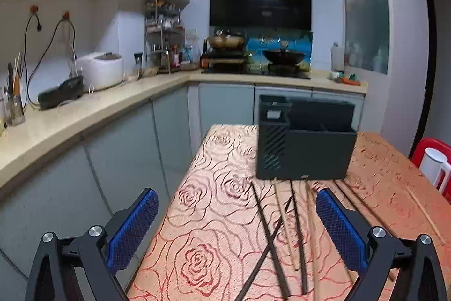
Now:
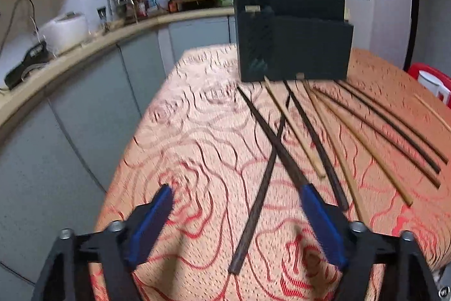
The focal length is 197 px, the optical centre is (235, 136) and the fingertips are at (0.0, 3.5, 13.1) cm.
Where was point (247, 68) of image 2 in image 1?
[262, 166]
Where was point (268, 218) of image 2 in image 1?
[254, 291]
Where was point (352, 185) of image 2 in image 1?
[316, 278]
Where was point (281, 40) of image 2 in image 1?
[292, 148]
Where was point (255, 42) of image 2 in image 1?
[271, 146]
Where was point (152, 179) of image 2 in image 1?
[180, 253]
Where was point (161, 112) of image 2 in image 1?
[189, 197]
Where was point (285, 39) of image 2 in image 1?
[295, 148]
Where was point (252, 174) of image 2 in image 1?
[249, 261]
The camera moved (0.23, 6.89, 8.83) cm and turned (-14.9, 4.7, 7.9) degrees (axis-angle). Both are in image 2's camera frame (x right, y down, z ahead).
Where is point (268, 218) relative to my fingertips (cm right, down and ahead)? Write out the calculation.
Same point in image 1: (254, 291)
Lens distortion: too large to triangulate
Depth ≈ 14.2 cm
Right of the camera ≈ 2.5 cm
Down from the camera ≈ 6.3 cm
From the fingertips = (right, down, depth) − fingertips = (2.5, 6.3, 14.2) − (0.0, 3.5, 13.1) = (2.5, 2.8, 1.1) cm
Would the fingertips close on that exact spot? no
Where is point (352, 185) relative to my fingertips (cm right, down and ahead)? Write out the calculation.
Same point in image 1: (316, 278)
Lens distortion: too large to triangulate
Depth ≈ 15.1 cm
Right of the camera ≈ 10.6 cm
Down from the camera ≈ 4.5 cm
From the fingertips = (right, down, depth) − fingertips = (10.6, 4.5, 15.1) − (0.0, 3.5, 13.1) = (10.6, 1.0, 2.0) cm
Would the fingertips close on that exact spot? no
